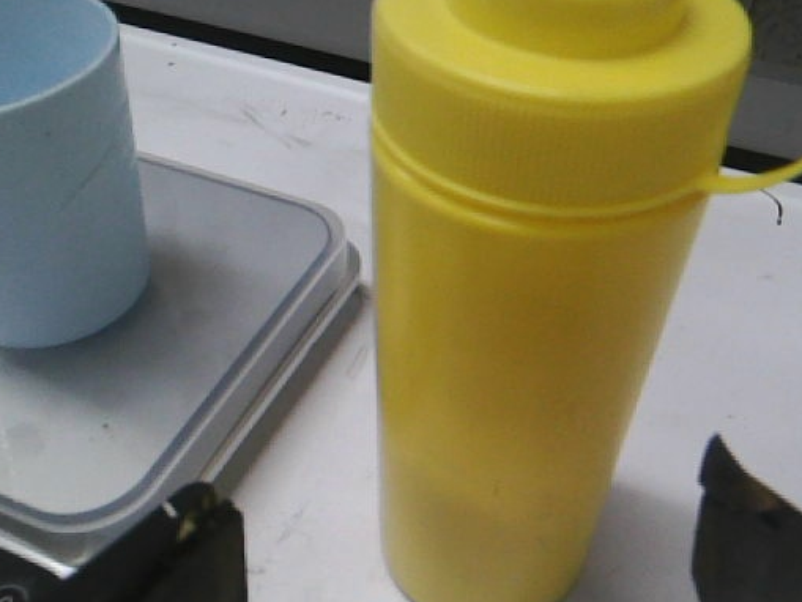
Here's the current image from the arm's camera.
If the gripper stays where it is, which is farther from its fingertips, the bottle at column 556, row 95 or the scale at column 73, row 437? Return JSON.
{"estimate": "scale"}

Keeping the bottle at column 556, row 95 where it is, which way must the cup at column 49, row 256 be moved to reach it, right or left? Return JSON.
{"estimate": "right"}

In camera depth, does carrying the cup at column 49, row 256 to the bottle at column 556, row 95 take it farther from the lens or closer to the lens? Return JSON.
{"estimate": "closer"}

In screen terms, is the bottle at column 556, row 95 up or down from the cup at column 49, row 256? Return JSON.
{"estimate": "up"}

